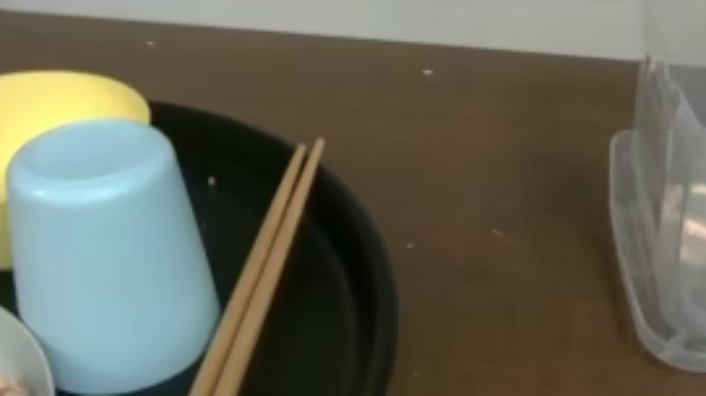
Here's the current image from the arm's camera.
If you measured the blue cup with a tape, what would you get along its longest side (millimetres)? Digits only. 101
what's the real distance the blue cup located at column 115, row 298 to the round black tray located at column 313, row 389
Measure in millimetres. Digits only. 81
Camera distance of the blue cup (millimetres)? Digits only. 302
